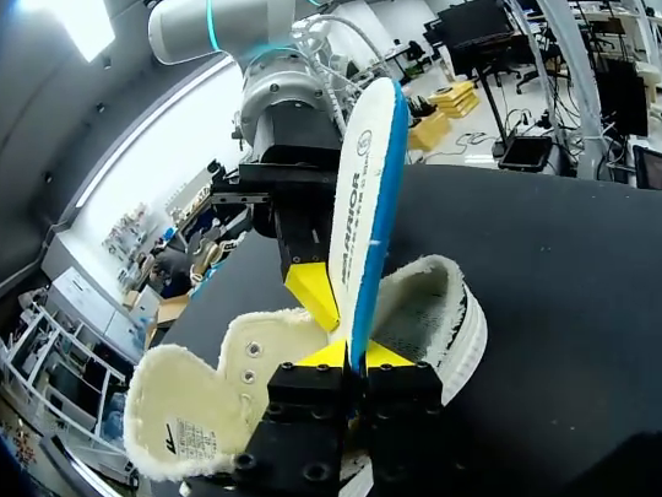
Prompt: Tell me if the surface at (303, 387) is farther away than the surface at (282, 169). Answer yes or no.
Response: No.

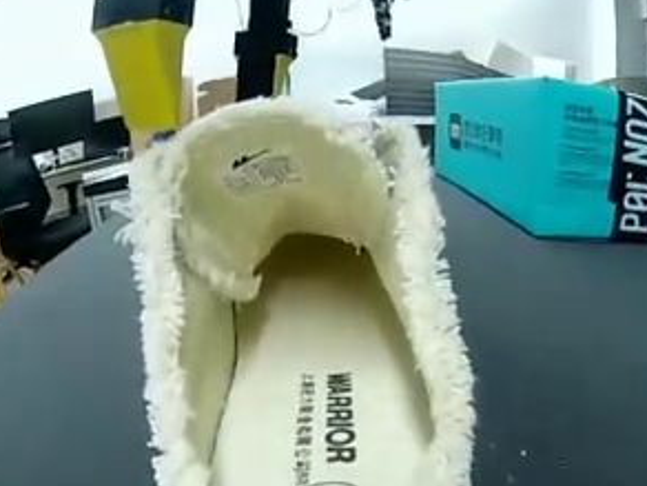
Prompt: Tell me if the surface at (100, 391) is farther away than the surface at (320, 81). Answer yes or no.
Response: No.

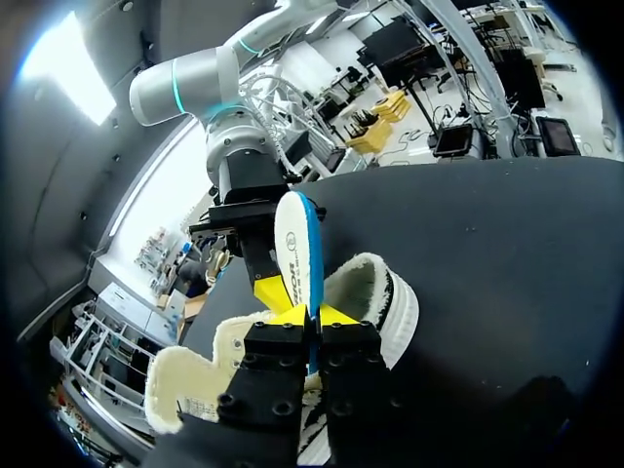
Prompt: Tell me if the surface at (395, 96) is farther away than the surface at (146, 194). Answer yes or no.
Response: No.

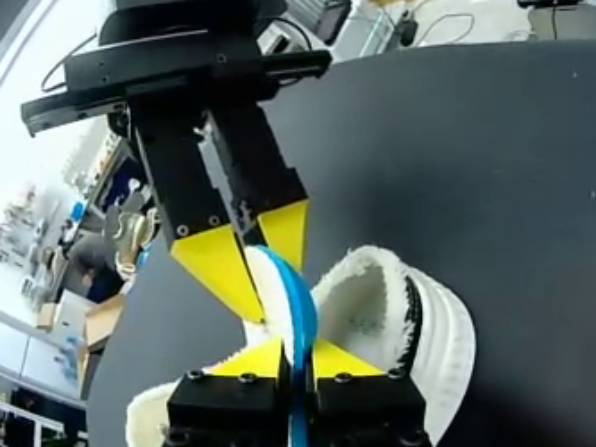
Prompt: Tell me if the surface at (423, 6) is farther away than the surface at (428, 165). Answer yes or no.
Response: Yes.

